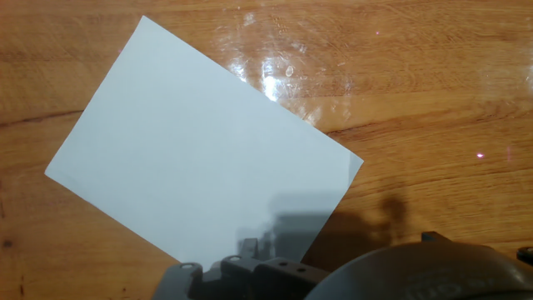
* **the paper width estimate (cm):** 21
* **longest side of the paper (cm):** 30
